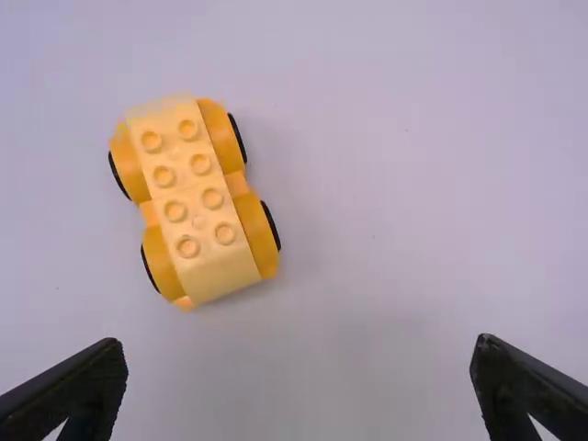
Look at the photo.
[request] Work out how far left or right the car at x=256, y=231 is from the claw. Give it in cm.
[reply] 1.8 left
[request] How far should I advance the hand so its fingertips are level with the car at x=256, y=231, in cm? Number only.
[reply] 7.2
